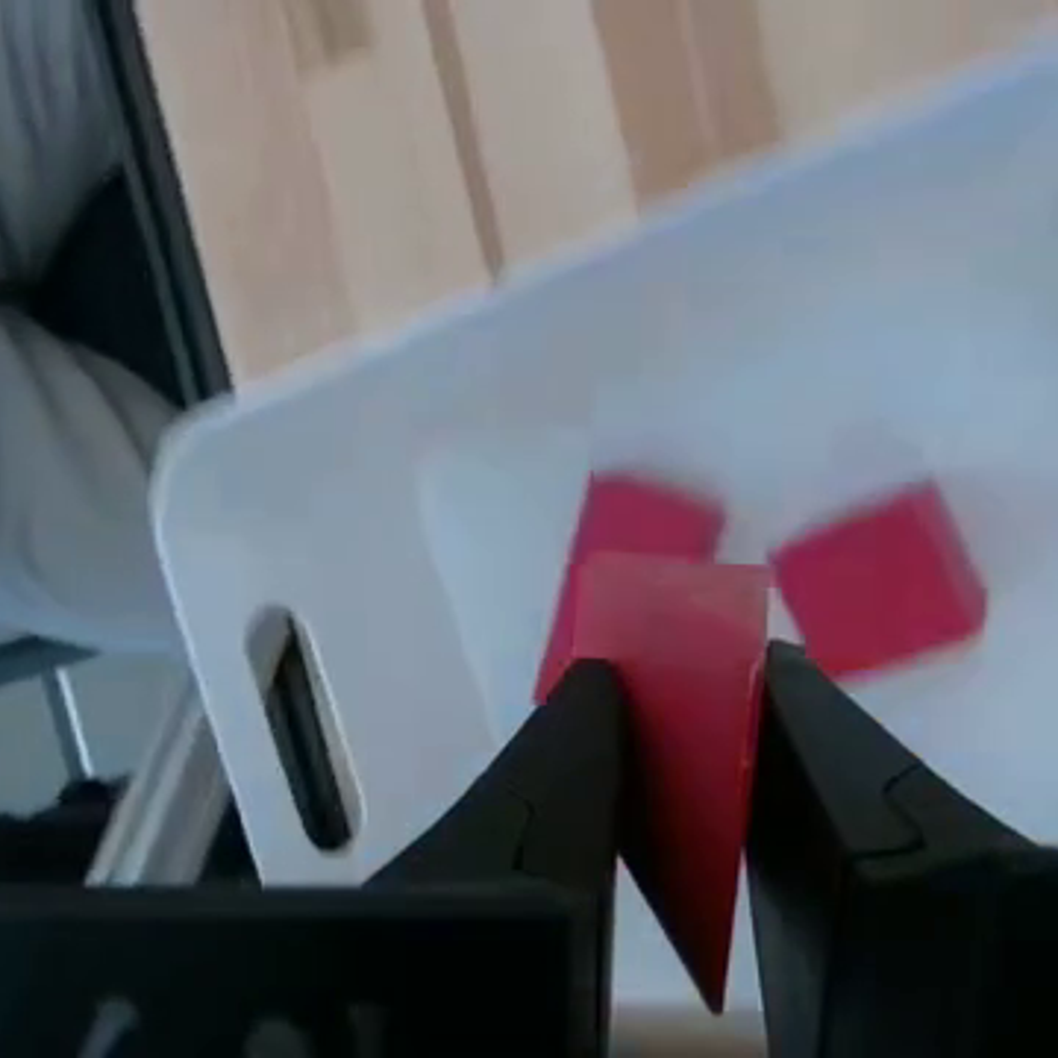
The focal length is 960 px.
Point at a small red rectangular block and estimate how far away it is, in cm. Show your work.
Pixel: (877, 577)
Opposite edges: (798, 625), (964, 550)
Span in the image = sqrt((964 - 798)^2 + (625 - 550)^2) = 182 px
Real span: about 3.6 cm
Depth = focal length * real span / span in the image = 960 * 3.6 / 182 = 19.0 cm
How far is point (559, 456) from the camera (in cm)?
24.3
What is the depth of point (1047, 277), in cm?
18.3
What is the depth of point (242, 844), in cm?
25.9
